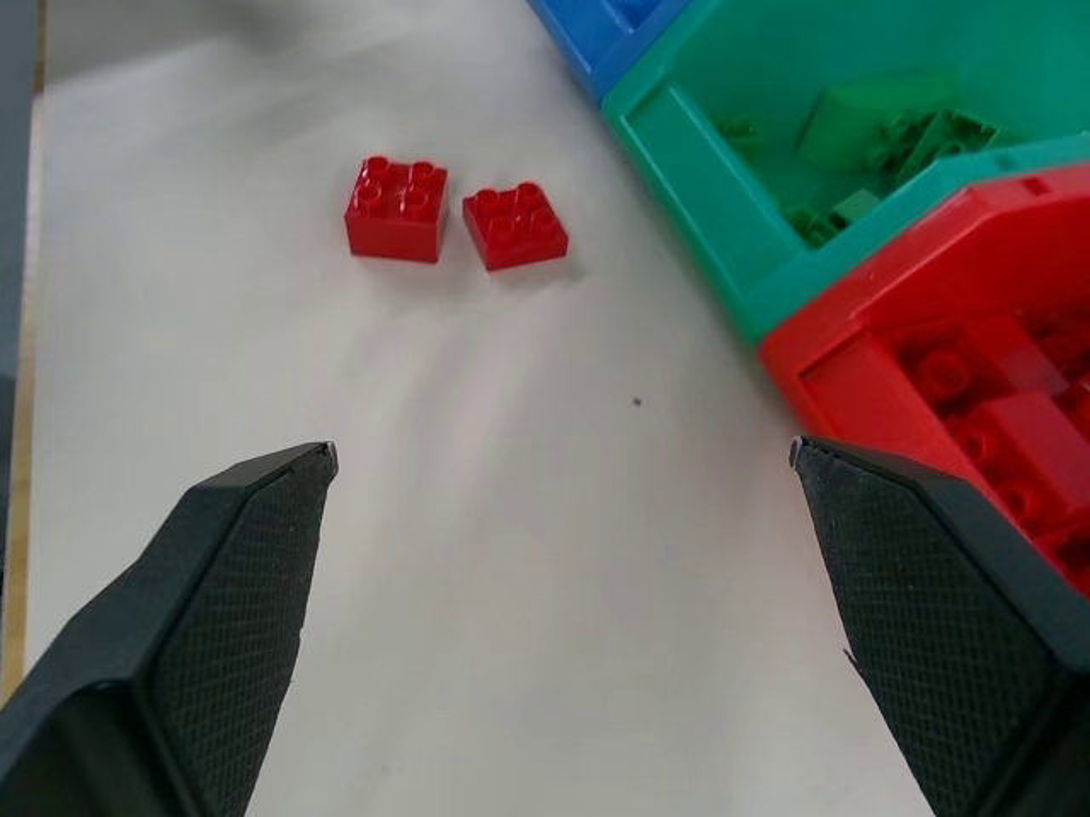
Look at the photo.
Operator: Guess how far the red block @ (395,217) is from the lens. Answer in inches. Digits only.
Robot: 9.1
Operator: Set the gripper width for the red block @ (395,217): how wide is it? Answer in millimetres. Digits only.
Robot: 33
